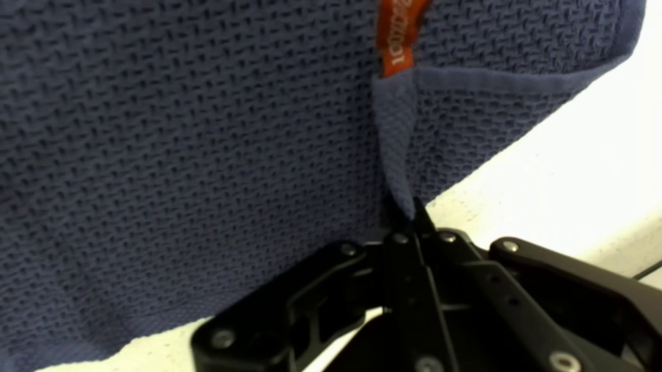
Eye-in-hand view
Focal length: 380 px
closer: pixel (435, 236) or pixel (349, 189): pixel (435, 236)
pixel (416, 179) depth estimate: 160 mm
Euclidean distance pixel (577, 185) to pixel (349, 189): 131 mm
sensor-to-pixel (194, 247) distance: 157 mm
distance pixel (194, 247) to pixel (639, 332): 146 mm
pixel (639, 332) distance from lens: 90 mm
